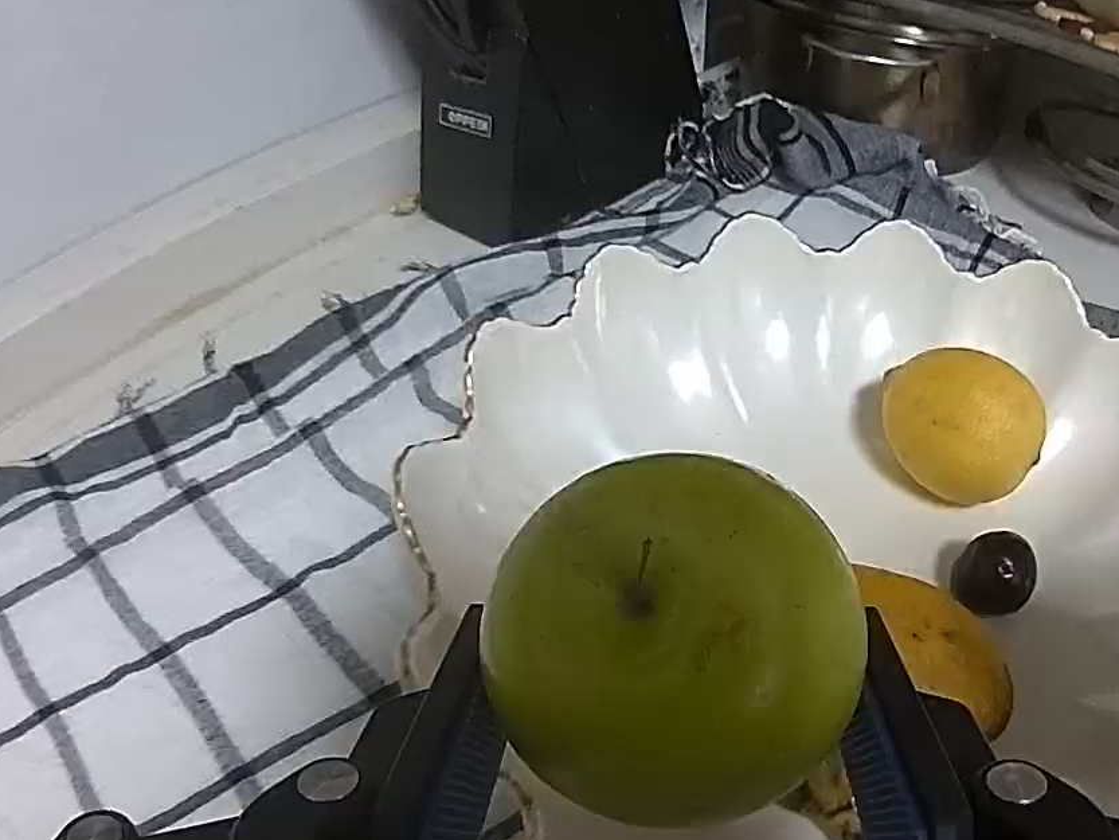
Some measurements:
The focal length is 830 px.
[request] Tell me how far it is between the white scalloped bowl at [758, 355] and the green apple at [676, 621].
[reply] Roughly 24.6 cm in a straight line.
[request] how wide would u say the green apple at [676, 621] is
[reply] Best guess: 4.5 cm.
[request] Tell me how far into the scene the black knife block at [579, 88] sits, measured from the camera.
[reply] About 40.5 cm from the camera.
